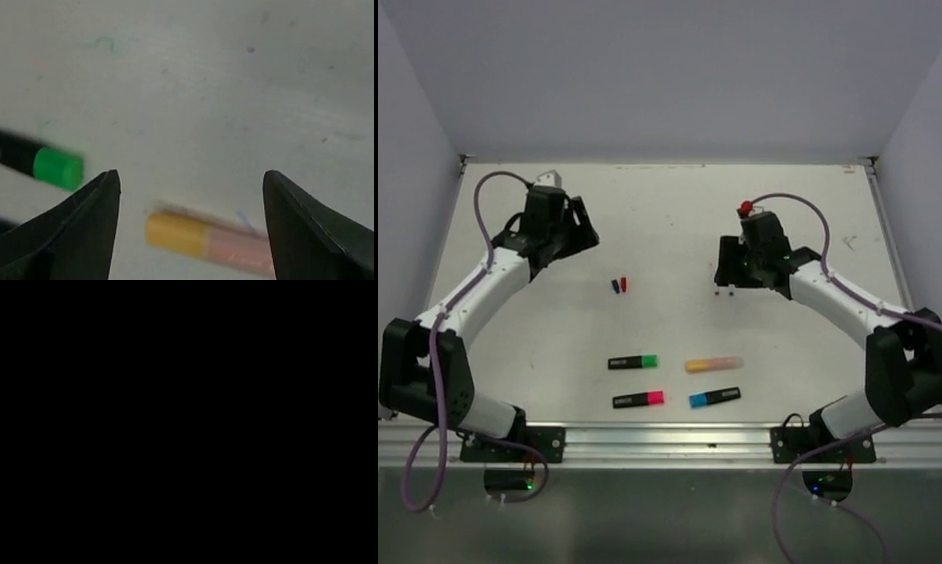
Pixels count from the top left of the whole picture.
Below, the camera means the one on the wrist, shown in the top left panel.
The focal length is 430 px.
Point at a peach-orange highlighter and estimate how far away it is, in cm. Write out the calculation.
Location: (208, 238)
Opposite edges: (208, 260), (217, 225)
Size in pixels = sqrt((217 - 208)^2 + (260 - 225)^2) = 36 px
True size ≈ 2.3 cm
Distance = focal length * true size / size in pixels = 430 * 2.3 / 36 = 27.5 cm
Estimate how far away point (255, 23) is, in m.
0.24
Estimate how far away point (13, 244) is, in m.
0.08
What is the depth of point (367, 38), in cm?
22.2
